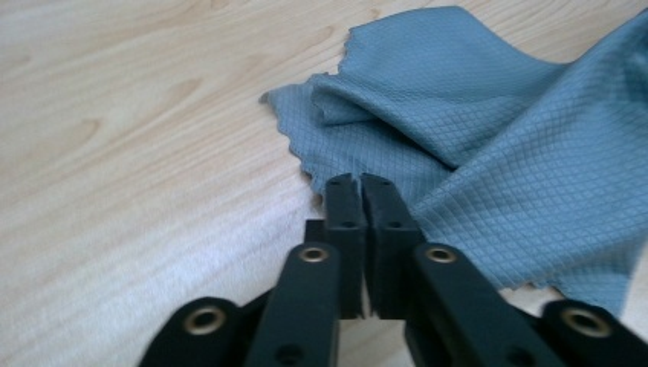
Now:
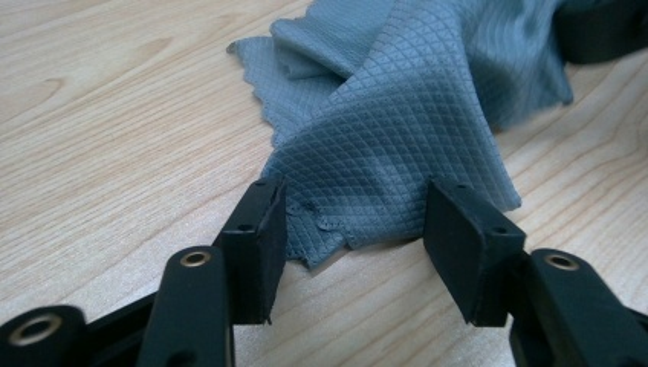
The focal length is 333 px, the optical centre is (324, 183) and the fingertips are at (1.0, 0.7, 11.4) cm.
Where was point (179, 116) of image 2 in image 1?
[214, 164]
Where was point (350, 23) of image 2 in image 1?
[385, 78]
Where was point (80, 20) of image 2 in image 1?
[111, 56]
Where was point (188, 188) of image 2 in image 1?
[229, 240]
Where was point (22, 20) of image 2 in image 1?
[53, 54]
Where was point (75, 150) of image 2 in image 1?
[116, 197]
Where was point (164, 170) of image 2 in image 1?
[204, 220]
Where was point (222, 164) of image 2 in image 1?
[259, 216]
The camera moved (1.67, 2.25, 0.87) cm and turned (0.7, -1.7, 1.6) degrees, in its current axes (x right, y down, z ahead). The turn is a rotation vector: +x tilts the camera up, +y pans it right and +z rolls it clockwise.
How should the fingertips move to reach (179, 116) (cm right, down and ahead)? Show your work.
In image 1: (214, 164)
Lens distortion: small
Without the rotation = (214, 164) rotated by (-0.7, 1.7, -1.6) degrees = (224, 171)
Parallax in y = 171 - 116 = 55 px
Pixels from centre = 171 - 183 = -12 px
Depth = (focal length × move down - pixels from centre × move ahead) / parallax = (333 × 2.25 - (-12) × 0.87) / 55 = (749.25 - (-10.44)) / 55 = 759.69 / 55 = 13.8 cm
Right of the camera = (x - centre x) × depth / focal length = (179 - 324) × 13.8 / 333 = -6.0 cm
Down from the camera = (y - centre y) × depth / focal length = (116 - 183) × 13.8 / 333 = -2.8 cm
From the fingertips = (right, down, depth) - fingertips = (-6.0, -2.8, 13.8) - (1.0, 0.7, 11.4) = (-7.0, -3.5, 2.4) cm
Would closing now pinch that exact spot? no
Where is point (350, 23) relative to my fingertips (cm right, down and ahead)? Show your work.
In image 1: (385, 78)
Lens distortion: small
Without the rotation = (385, 78) rotated by (-0.7, 1.7, -1.6) degrees = (392, 80)
Parallax in y = 80 - 23 = 57 px
Pixels from centre = 80 - 183 = -103 px
Depth = (focal length × move down - pixels from centre × move ahead) / parallax = (333 × 2.25 - (-103) × 0.87) / 57 = (749.25 - (-89.61)) / 57 = 838.86 / 57 = 14.7 cm
Right of the camera = (x - centre x) × depth / focal length = (350 - 324) × 14.7 / 333 = 1.1 cm
Down from the camera = (y - centre y) × depth / focal length = (23 - 183) × 14.7 / 333 = -7.1 cm
From the fingertips = (right, down, depth) - fingertips = (1.1, -7.1, 14.7) - (1.0, 0.7, 11.4) = (0.1, -7.8, 3.3) cm
Would closing now pinch that exact spot? no
